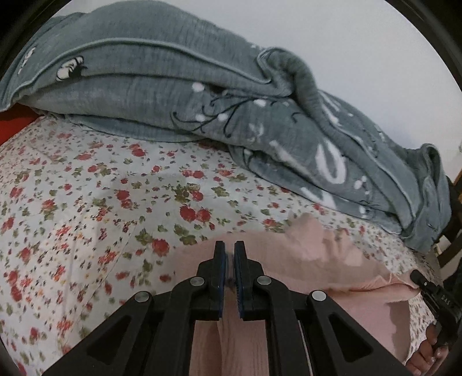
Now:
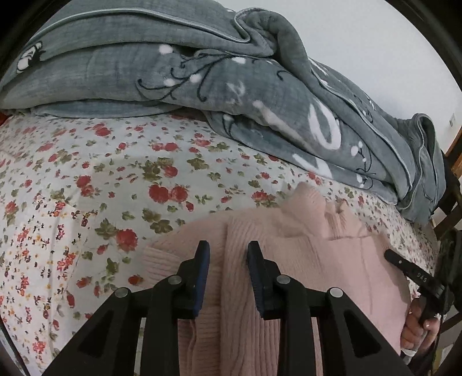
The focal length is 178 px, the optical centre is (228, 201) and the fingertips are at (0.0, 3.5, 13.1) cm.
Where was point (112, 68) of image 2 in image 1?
[151, 98]
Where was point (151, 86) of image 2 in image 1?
[184, 119]
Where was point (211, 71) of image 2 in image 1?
[236, 111]
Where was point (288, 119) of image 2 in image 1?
[299, 157]
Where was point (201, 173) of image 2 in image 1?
[222, 200]
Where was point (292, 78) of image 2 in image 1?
[305, 119]
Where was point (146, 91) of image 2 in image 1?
[179, 122]
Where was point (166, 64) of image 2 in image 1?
[198, 101]
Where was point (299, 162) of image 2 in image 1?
[306, 194]
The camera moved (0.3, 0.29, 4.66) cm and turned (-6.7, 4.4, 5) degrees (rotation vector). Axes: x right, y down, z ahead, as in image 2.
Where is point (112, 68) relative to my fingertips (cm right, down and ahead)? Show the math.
Same point in image 1: (151, 98)
Lens distortion: too large to triangulate
Estimated depth ≈ 14.6 cm
Right of the camera ≈ -15.2 cm
Down from the camera ≈ -17.4 cm
Offset = (right, down, depth) - fingertips = (-15.2, -17.4, 14.6) - (0.0, 3.5, 13.1) = (-15.2, -20.9, 1.5) cm
Is that point where the fingertips would close? no
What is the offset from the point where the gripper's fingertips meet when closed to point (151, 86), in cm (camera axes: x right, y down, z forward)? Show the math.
Same point in image 1: (184, 119)
Lens distortion: too large to triangulate
Estimated depth ≈ 18.6 cm
Right of the camera ≈ -10.3 cm
Down from the camera ≈ -15.3 cm
Offset = (right, down, depth) - fingertips = (-10.3, -15.3, 18.6) - (0.0, 3.5, 13.1) = (-10.3, -18.8, 5.5) cm
Is that point where the fingertips would close? no
